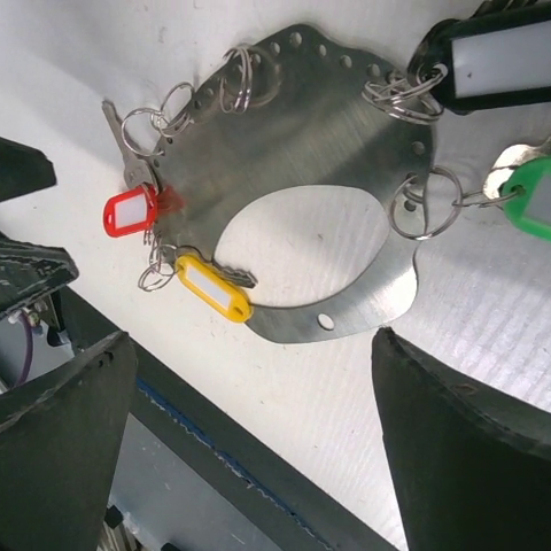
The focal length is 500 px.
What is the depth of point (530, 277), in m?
0.147
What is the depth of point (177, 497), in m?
0.512
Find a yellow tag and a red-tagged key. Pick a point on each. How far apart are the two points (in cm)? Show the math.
Yellow tag: at (217, 292), depth ≈ 25.2 cm
Red-tagged key: at (132, 207), depth ≈ 26.0 cm
Offset across the image ≈ 6.3 cm
Depth offset = 26.0 − 25.2 = 0.8 cm
Distance = √(offset across the image² + depth offset²) = √(6.3² + 0.8²) = 6.4 cm
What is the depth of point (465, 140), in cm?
14.0
